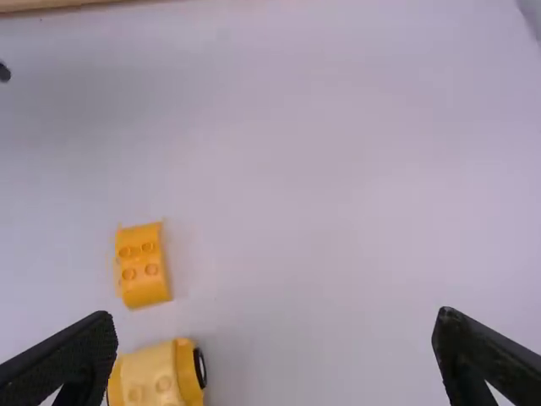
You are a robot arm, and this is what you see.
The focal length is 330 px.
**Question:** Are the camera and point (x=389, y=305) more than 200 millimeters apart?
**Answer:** Yes

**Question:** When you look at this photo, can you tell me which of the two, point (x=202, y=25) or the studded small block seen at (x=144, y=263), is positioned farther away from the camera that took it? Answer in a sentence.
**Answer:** Between point (x=202, y=25) and the studded small block seen at (x=144, y=263), the greater distance from the camera belongs to point (x=202, y=25).

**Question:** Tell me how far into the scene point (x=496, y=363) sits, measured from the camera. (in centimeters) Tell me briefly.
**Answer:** The depth of point (x=496, y=363) is 6.8 centimeters.

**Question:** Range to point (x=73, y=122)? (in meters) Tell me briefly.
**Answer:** Point (x=73, y=122) lies at roughly 0.288 meters from the camera.

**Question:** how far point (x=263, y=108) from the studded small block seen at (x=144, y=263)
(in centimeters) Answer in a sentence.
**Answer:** Measured point to point, point (x=263, y=108) and the studded small block seen at (x=144, y=263) are 17.1 centimeters apart.

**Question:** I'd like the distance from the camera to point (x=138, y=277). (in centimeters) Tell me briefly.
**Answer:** The z-distance from the camera to point (x=138, y=277) is 23.7 centimeters.

